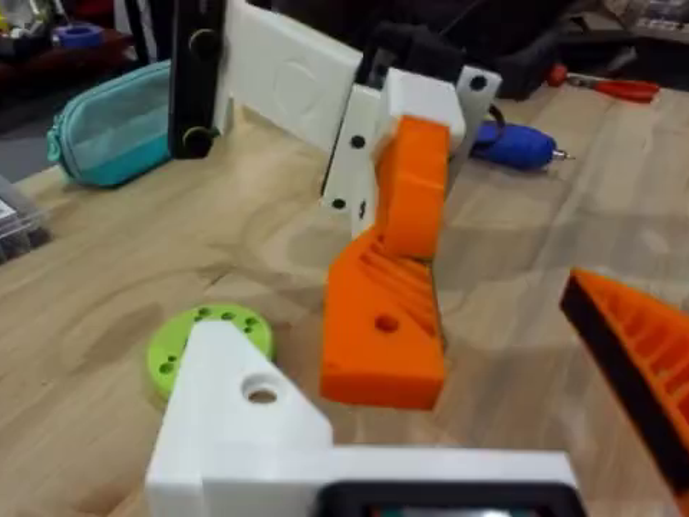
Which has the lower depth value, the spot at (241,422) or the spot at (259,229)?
The spot at (241,422) sits closer.
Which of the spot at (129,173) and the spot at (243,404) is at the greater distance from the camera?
The spot at (129,173) is the more distant one.
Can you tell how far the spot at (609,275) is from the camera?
About 47.0 centimetres.
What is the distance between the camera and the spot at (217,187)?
It's about 58.8 centimetres away.
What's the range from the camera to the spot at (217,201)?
The depth is 56.2 centimetres.
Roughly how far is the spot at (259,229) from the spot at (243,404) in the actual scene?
Close to 42.6 centimetres.
